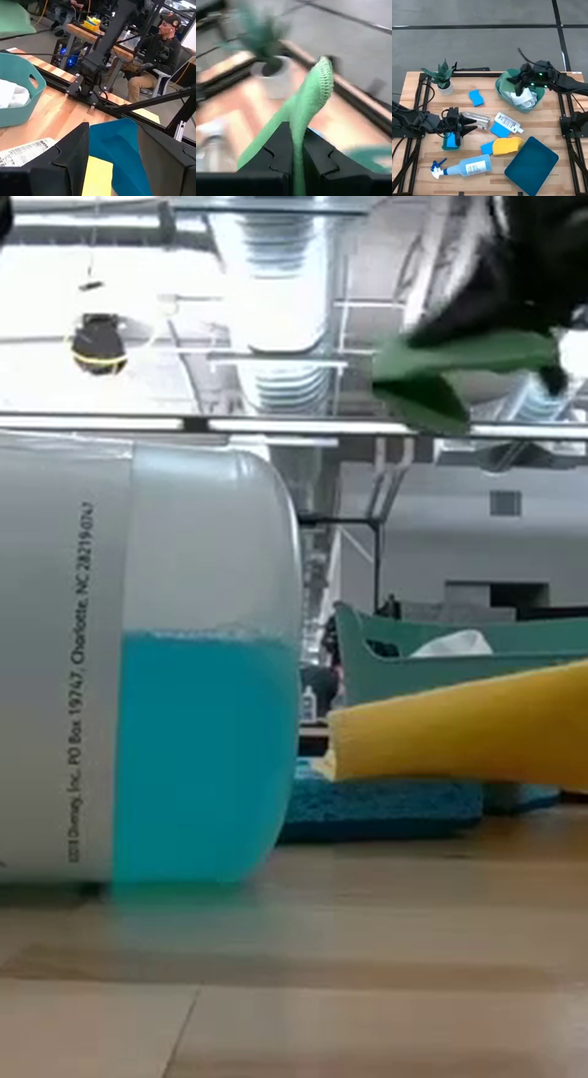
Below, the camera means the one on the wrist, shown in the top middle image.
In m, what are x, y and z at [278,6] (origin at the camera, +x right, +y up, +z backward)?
(-0.278, 1.563, -3.516)

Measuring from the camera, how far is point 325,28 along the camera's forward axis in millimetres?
2629

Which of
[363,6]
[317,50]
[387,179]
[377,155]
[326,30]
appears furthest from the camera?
[363,6]

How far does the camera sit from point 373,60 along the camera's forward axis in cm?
198.8

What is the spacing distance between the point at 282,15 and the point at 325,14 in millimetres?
716

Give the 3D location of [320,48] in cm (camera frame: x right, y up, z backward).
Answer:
(28.4, 55.4, -234.2)

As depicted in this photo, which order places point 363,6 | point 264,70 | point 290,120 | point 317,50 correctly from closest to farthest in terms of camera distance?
point 290,120, point 264,70, point 317,50, point 363,6

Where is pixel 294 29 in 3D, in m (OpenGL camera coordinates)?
(0.003, 0.920, -2.797)

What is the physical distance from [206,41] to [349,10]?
2.050 m

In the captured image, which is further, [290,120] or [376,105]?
[376,105]

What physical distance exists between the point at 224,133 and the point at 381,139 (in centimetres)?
35.2

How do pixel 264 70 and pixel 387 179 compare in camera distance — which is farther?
pixel 264 70

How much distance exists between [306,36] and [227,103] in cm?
217.0

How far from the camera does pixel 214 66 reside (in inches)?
29.52

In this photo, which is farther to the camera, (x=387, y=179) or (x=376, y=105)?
(x=376, y=105)

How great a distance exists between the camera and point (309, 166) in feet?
0.242

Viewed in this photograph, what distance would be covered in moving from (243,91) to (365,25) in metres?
2.219

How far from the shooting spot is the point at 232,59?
751 millimetres

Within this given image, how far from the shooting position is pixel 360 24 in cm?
249.2

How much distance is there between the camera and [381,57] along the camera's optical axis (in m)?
1.999

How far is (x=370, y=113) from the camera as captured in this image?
44.7cm

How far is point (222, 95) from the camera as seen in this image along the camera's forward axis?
0.622 meters

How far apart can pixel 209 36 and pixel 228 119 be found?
2901mm
